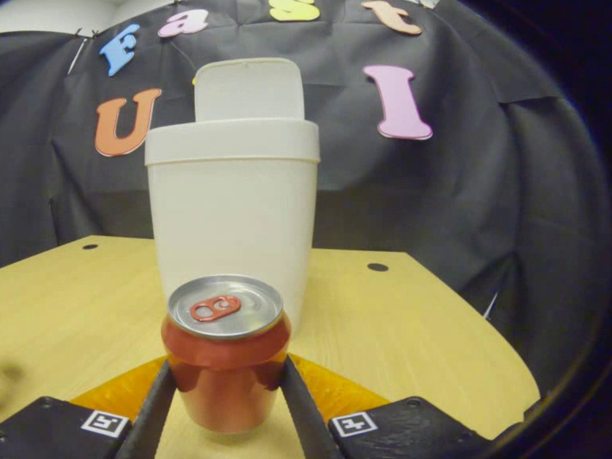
Between the garbage bin at 230,216 and the pop can at 226,351, the one that comes first in depth is the pop can.
Between the lid at 246,90 and the point at 281,330, the one that comes first in depth is the point at 281,330.
Between the point at 90,309 and the point at 254,105, the one that comes first in depth is the point at 90,309.
The point at 63,94 lies at roughly 58 centimeters from the camera.
